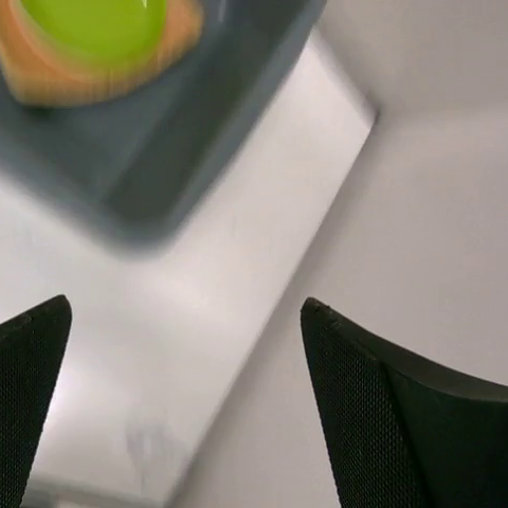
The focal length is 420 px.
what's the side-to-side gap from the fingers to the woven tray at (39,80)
About 0.144 metres to the left.
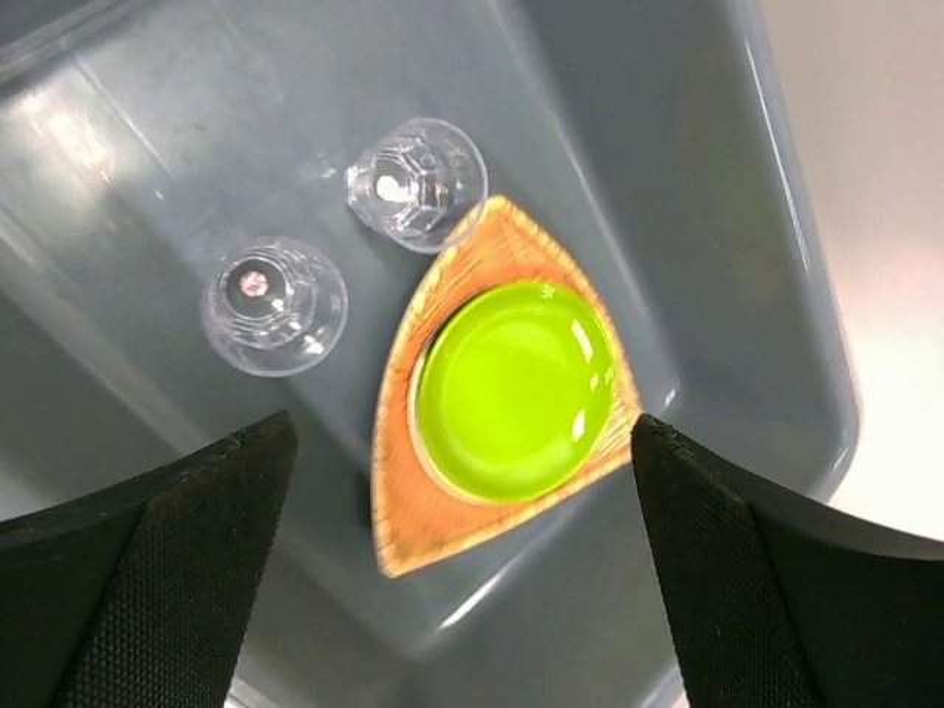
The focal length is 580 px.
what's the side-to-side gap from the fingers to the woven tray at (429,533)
About 0.028 metres to the left.
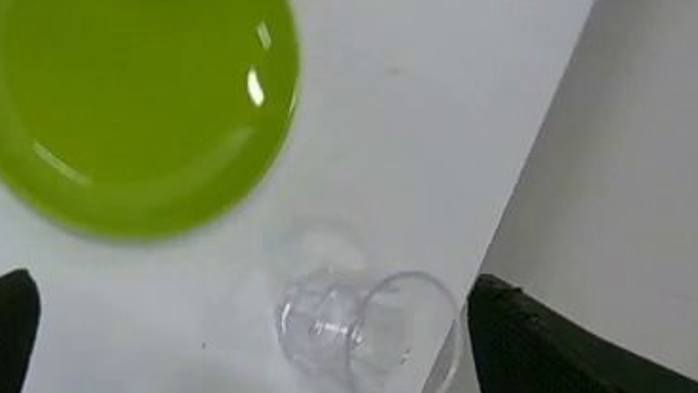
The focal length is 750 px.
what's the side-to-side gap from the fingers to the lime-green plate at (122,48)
About 0.058 metres to the left.
